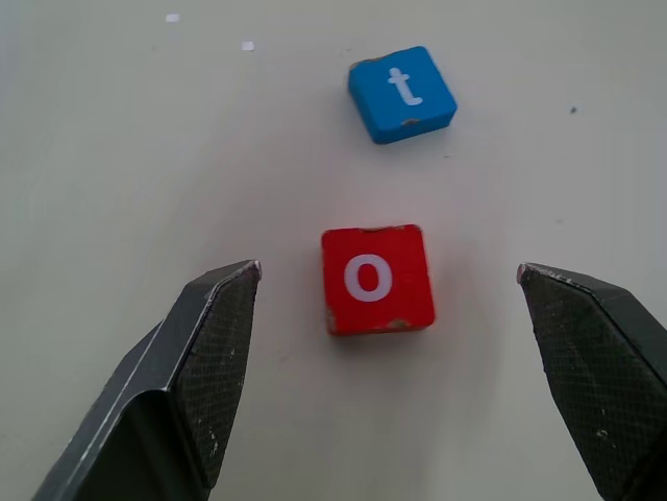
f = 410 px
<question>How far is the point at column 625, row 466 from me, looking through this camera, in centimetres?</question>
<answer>About 6.4 cm.</answer>
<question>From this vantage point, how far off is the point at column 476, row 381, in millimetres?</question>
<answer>About 121 mm.</answer>
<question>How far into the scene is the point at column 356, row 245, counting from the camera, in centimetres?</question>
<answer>About 12.3 cm.</answer>
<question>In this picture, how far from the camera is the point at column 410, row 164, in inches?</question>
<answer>About 6.0 in.</answer>
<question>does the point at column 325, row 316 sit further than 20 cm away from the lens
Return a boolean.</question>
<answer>False</answer>
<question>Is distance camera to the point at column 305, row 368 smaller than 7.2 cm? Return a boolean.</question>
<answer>False</answer>
